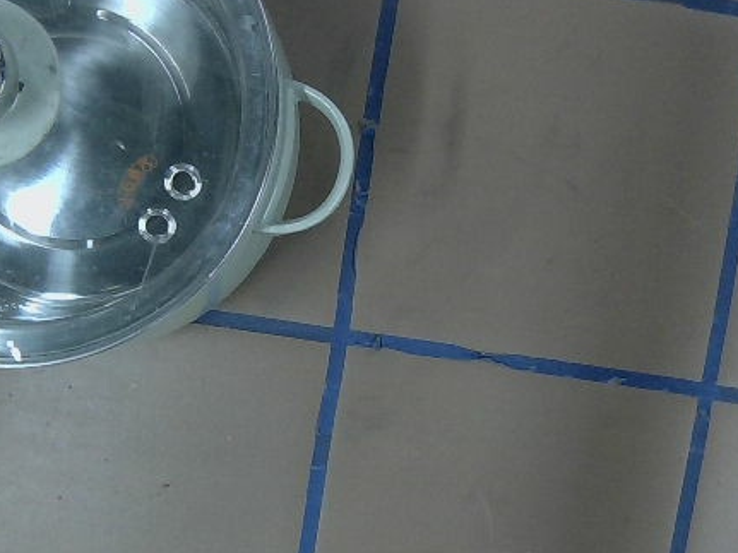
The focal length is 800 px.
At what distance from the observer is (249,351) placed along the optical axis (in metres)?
0.493

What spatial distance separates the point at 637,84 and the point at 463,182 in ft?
0.405

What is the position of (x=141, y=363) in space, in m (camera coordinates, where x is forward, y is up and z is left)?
(0.490, -0.054, 0.141)

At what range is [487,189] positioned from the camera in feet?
1.634

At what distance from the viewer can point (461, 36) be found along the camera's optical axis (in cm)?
49.5

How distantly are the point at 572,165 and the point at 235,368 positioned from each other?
0.245m

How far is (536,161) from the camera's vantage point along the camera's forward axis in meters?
0.499

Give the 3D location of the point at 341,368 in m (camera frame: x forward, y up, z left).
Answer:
(0.496, -0.058, 0.017)

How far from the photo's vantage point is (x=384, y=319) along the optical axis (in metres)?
0.497

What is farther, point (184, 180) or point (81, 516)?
point (81, 516)

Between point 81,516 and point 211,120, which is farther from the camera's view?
point 81,516

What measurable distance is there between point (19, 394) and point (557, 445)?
0.338 m

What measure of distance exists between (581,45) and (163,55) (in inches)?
9.89

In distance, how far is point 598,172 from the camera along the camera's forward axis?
0.501 metres

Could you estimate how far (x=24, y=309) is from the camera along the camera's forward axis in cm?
38.0

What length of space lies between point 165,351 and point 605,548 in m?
0.307

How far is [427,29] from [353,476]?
28.1 cm

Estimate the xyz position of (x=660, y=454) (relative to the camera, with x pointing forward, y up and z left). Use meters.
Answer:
(0.508, -0.114, -0.186)

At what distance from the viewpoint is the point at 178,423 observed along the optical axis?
49.2 cm

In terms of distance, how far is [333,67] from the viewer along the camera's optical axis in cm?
49.2
